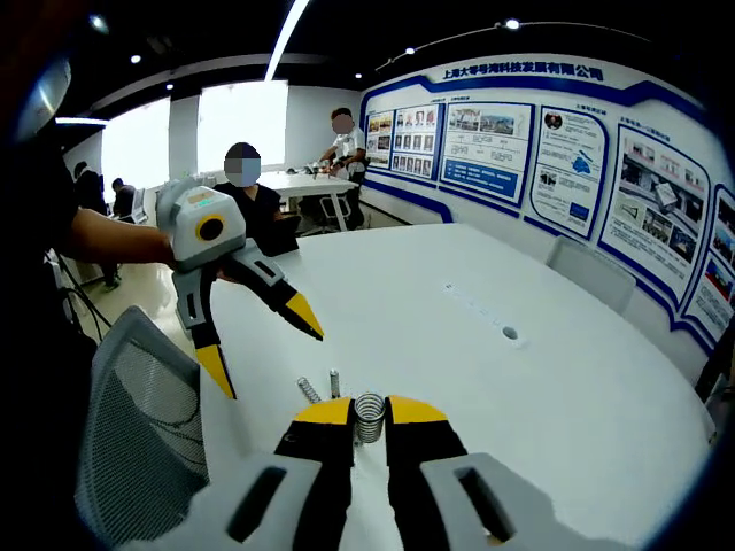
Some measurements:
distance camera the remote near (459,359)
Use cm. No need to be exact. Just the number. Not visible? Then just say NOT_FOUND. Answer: NOT_FOUND
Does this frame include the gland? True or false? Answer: false
